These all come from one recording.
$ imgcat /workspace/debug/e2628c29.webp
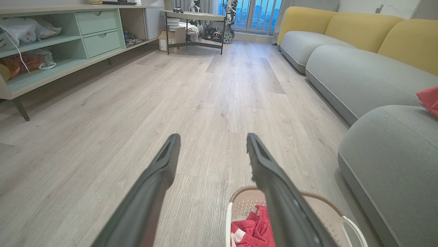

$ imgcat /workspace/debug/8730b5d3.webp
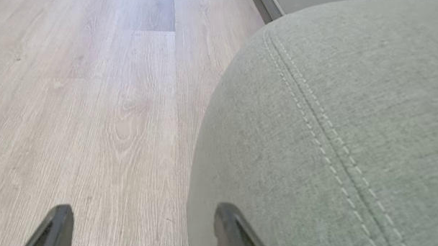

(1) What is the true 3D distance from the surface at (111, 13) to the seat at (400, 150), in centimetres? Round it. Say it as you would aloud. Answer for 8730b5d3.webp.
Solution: One hundred twenty centimetres
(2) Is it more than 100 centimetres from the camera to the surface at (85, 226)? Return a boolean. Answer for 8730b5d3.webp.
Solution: False
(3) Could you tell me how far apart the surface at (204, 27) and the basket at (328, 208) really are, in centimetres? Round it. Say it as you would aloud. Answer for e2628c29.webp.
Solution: Three hundred fifty-seven centimetres
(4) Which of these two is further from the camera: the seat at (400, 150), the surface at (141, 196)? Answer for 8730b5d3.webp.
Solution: The surface at (141, 196)
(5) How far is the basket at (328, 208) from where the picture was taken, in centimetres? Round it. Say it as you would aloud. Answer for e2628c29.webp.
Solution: Forty-three centimetres
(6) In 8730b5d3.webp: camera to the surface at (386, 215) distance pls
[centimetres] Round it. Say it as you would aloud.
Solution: Sixteen centimetres
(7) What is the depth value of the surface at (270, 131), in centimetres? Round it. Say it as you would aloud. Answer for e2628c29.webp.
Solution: Ninety-four centimetres
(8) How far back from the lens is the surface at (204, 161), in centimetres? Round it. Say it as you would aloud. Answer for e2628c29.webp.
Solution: Seventy-two centimetres
